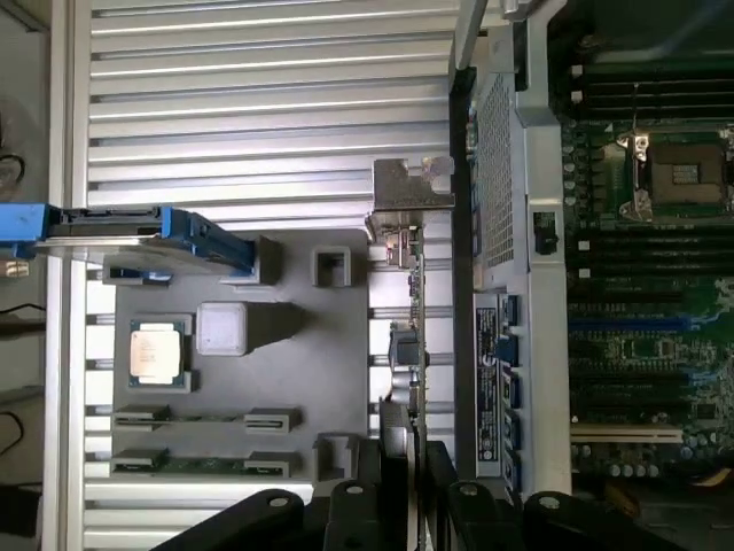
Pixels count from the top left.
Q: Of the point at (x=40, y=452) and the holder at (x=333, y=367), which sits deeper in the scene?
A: the point at (x=40, y=452)
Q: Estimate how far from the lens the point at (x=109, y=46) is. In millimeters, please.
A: approximately 414mm
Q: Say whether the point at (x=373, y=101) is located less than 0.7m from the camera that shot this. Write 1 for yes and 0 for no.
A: 1
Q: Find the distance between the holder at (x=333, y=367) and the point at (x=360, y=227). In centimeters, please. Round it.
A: approximately 12cm
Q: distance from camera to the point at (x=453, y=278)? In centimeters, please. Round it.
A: approximately 37cm
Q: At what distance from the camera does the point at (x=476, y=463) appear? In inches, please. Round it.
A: approximately 14in
